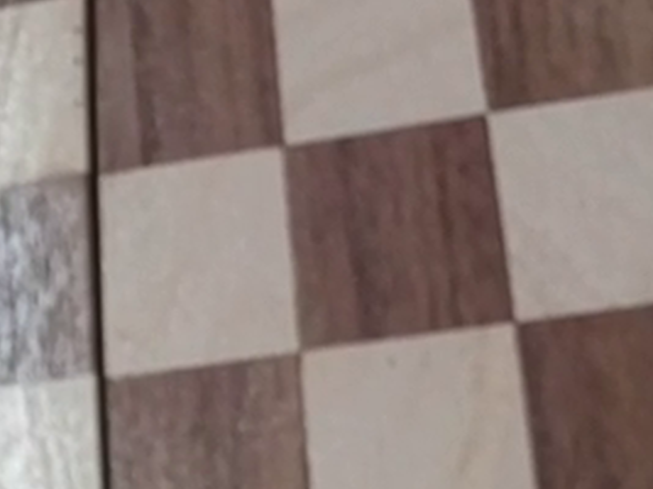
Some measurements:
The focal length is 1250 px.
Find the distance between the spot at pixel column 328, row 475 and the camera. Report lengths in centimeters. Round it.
Looks like 17cm.
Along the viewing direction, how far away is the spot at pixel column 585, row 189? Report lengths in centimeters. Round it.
Roughly 17cm from the viewpoint.
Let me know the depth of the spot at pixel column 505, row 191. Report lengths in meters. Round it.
The depth is 0.17m.
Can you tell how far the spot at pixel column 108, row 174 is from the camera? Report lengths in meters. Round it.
Around 0.18m.
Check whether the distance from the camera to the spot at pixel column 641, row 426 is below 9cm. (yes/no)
no
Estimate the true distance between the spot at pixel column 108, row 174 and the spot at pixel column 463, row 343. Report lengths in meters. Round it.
The distance is about 0.06m.
